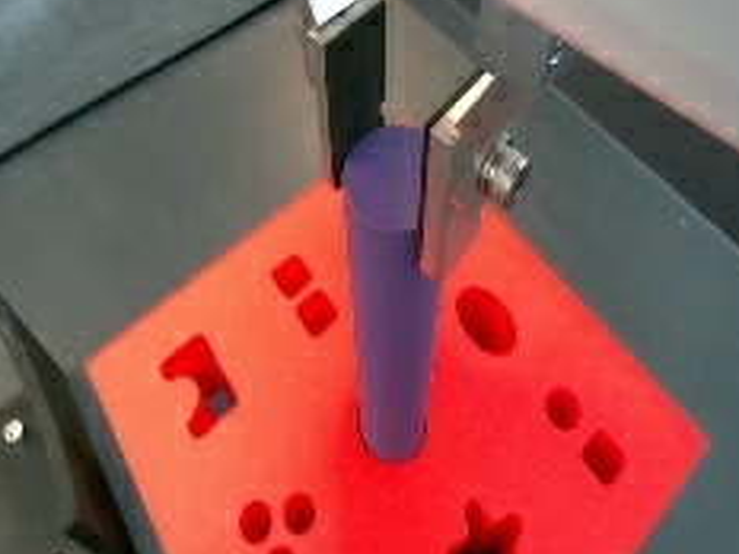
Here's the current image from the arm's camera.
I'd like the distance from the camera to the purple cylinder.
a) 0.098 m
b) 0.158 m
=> b
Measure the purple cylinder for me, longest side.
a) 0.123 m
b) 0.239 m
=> a
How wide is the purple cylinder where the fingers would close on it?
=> 0.027 m
